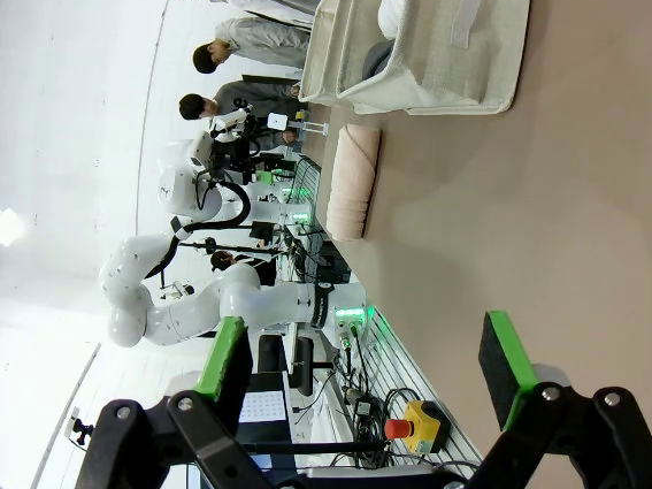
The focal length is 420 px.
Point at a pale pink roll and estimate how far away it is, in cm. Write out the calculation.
Location: (357, 155)
Edges: (344, 240), (360, 125)
Size in the image = sqrt((360 - 344)^2 + (240 - 125)^2) = 116 px
True size ≈ 21.3 cm
Depth = focal length * true size / size in the image = 420 * 21.3 / 116 = 77.1 cm
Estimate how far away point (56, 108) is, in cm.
381.1
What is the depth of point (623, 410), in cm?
8.3
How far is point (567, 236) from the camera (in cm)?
29.9
